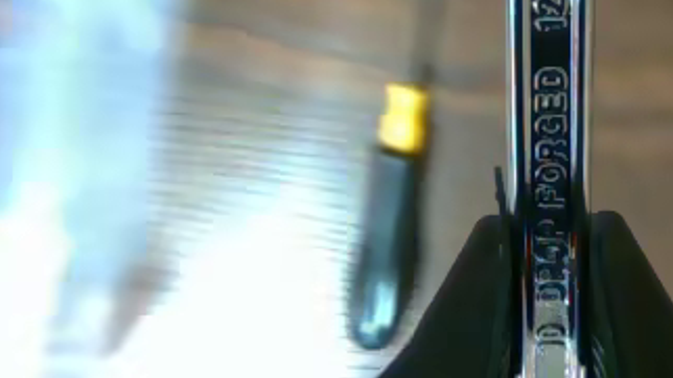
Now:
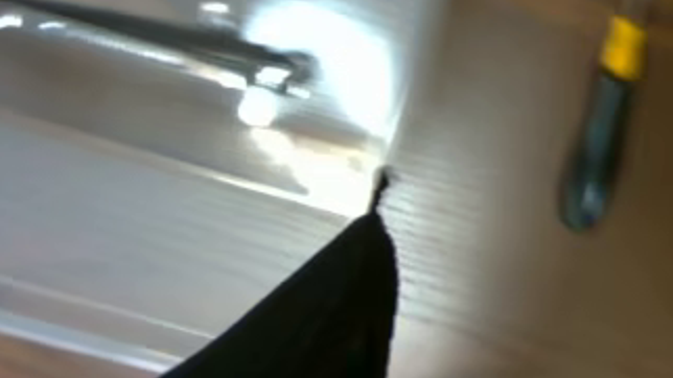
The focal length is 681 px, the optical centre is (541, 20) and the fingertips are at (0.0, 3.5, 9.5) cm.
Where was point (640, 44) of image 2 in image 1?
[422, 111]
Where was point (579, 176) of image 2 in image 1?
[368, 276]
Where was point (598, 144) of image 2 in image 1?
[384, 234]
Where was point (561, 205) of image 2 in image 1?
[352, 315]
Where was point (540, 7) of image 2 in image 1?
[303, 77]
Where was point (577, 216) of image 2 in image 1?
[372, 326]
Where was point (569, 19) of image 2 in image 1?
[339, 90]
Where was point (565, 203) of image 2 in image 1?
[356, 311]
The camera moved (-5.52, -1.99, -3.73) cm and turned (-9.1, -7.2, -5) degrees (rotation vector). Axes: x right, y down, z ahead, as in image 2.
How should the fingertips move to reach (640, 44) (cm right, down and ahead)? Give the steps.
Match in image 1: (422, 111)
Lens distortion: small
Corrected for the turn = (422, 111) rotated by (9.1, 7.2, 5) degrees = (507, -5)
Shift in x = 507 - 640 = -133 px
Pixels from centre = 507 - 541 = -34 px
Depth = (focal length × move right - pixels from centre × move ahead) / shift = (681 × (-5.52) - (-34) × (-3.73)) / (-133) = (-3759.12 - 126.82) / (-133) = -3885.94 / (-133) = 29.2 cm
Right of the camera = (x - centre x) × depth / focal length = (640 - 541) × 29.2 / 681 = 4.2 cm
Down from the camera = (y - centre y) × depth / focal length = (44 - 20) × 29.2 / 681 = 1.0 cm
Offset = (right, down, depth) - fingertips = (4.2, 1.0, 29.2) - (0.0, 3.5, 9.5) = (4.2, -2.5, 19.7) cm
Is that point where the fingertips would close? no
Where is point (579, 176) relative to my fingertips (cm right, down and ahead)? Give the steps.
Match in image 1: (368, 276)
Lens distortion: small
Corrected for the turn = (368, 276) rotated by (9.1, 7.2, 5) degrees = (447, 143)
Shift in x = 447 - 579 = -132 px
Pixels from centre = 447 - 541 = -94 px
Depth = (focal length × move right - pixels from centre × move ahead) / shift = (681 × (-5.52) - (-94) × (-3.73)) / (-132) = (-3759.12 - 350.62) / (-132) = -4109.74 / (-132) = 31.1 cm
Right of the camera = (x - centre x) × depth / focal length = (579 - 541) × 31.1 / 681 = 1.7 cm
Down from the camera = (y - centre y) × depth / focal length = (176 - 20) × 31.1 / 681 = 7.1 cm
Offset = (right, down, depth) - fingertips = (1.7, 7.1, 31.1) - (0.0, 3.5, 9.5) = (1.7, 3.6, 21.6) cm
Is that point where the fingertips would close? no
